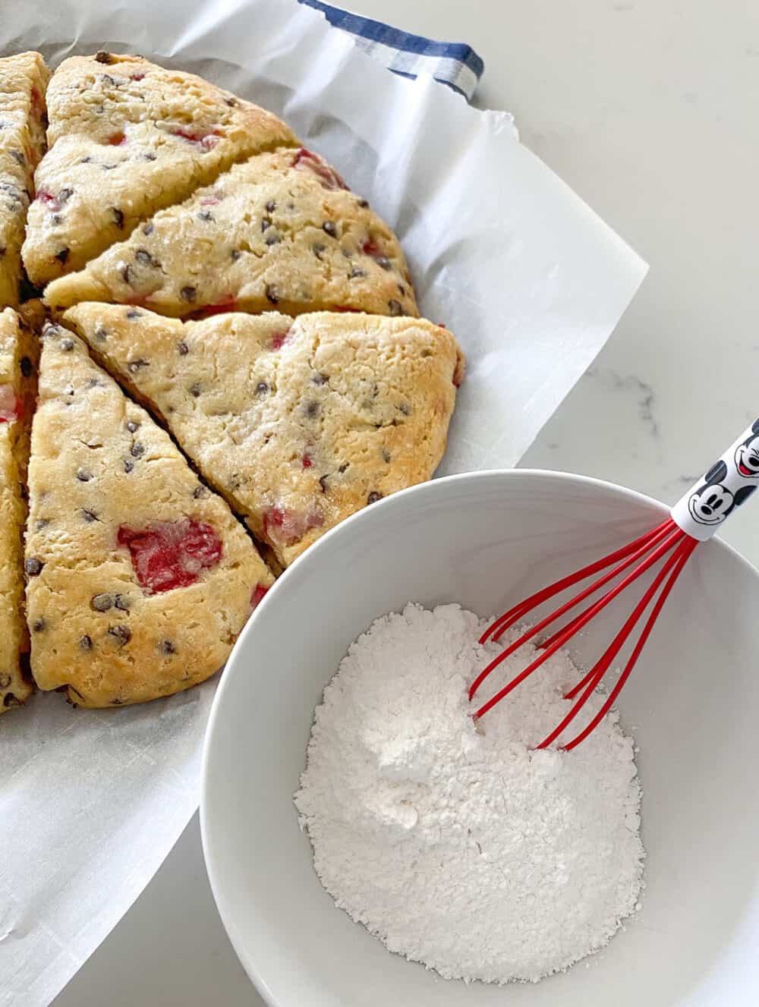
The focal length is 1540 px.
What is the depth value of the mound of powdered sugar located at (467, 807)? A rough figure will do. around 37 centimetres
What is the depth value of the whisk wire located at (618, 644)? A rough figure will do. around 39 centimetres
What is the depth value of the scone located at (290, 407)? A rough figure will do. around 44 centimetres
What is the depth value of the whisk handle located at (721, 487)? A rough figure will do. around 36 centimetres
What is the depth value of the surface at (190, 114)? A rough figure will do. around 47 centimetres
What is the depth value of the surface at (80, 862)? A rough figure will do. around 41 centimetres
